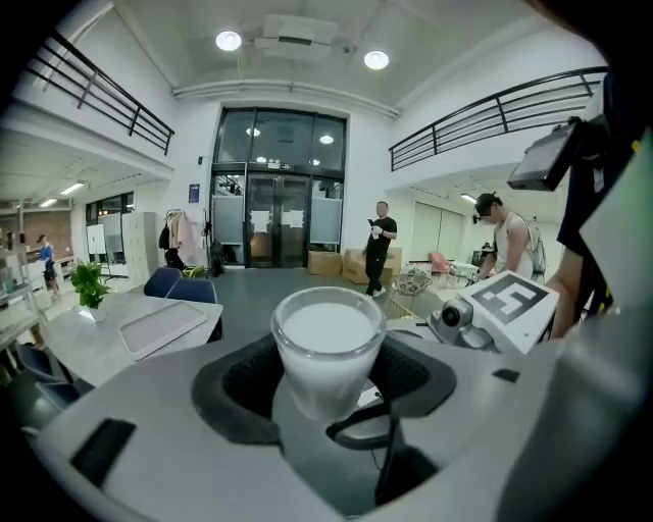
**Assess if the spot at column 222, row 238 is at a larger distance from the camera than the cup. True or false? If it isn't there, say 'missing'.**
True

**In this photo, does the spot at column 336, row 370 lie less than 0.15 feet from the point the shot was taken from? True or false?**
False

